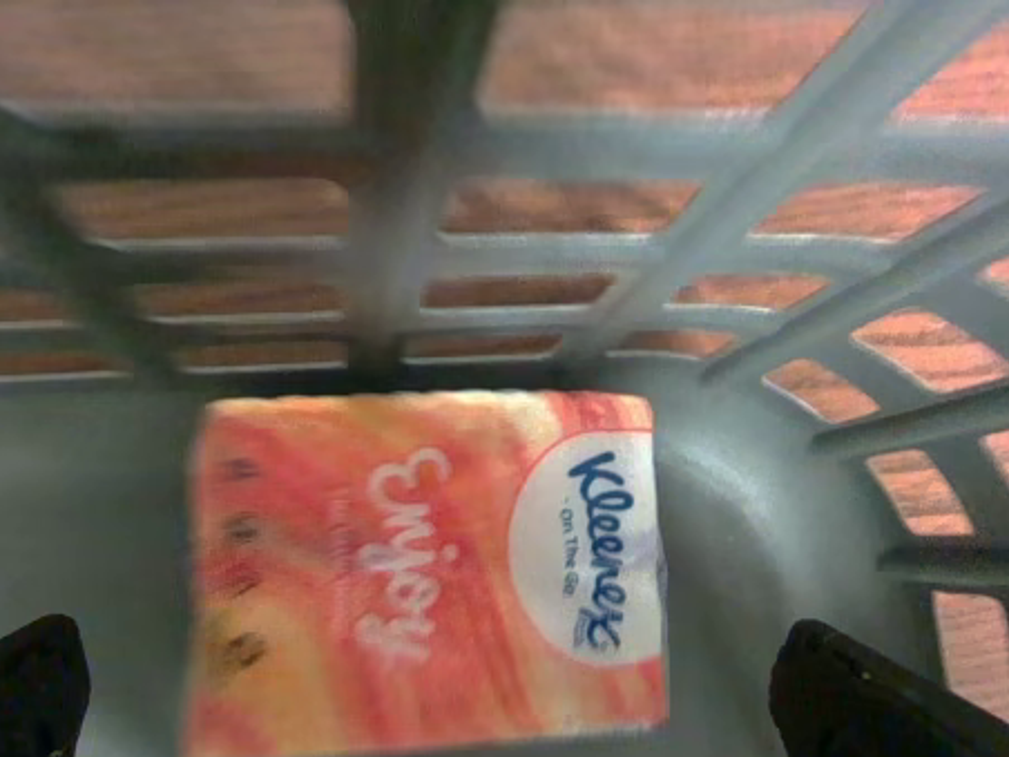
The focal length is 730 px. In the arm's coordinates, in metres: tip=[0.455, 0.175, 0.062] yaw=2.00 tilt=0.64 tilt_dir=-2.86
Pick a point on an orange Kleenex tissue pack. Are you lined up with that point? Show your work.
Orange Kleenex tissue pack: pixel (425, 568)
Spot straight below the gripper: (407, 643)
Gap right in the image ≈ 0.003 m
Gap up in the image ≈ 0.011 m
Image right, in the arm's axes = (cos(yaw), sin(yaw)) = (cos(2.00), sin(2.00)) = (-0.416, 0.909)
Image up, in the arm's axes = (-sin(yaw), cos(yaw)) = (-0.909, -0.416)
Move = gap right × image right + gap up × image up = 0.003 × (-0.416, 0.909) + 0.011 × (-0.909, -0.416) = (-0.011, -0.002) m
New position = tip + move = (0.455, 0.175) + (-0.011, -0.002) = (0.444, 0.173) m
Length of the move = √((-0.011)² + (-0.002)²) = 0.011 m
Lined up (within 0.02 m)? 0.011 < 0.02, so yes
